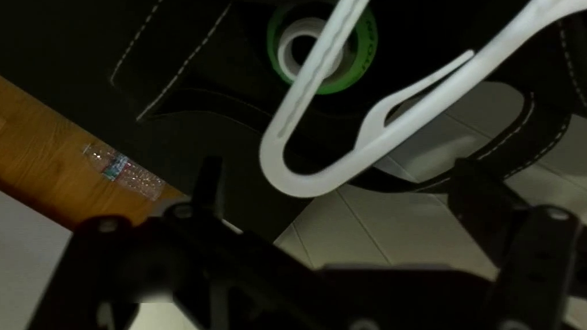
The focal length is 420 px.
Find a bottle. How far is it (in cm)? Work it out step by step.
Position in the image: (108, 160)
Edges: (84, 148), (160, 193)
Span in pixels = √((160 − 84)² + (193 − 148)²) = 88 px
Physical span ≈ 19.8 cm
Depth = focal length × physical span ÷ span in pixels = 420 × 19.8 ÷ 88 = 94.5 cm
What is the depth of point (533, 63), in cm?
22.7
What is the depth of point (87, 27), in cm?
43.7
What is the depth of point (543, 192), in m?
0.366
